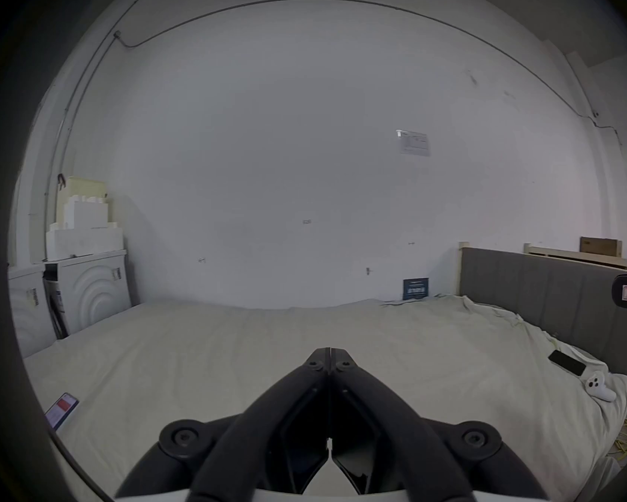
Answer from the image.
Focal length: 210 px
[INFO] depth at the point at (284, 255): 1.17 metres
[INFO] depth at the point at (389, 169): 1.13 metres
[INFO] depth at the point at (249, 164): 1.13 metres
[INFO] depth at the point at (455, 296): 1.03 metres
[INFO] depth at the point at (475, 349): 0.50 metres
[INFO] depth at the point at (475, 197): 1.14 metres
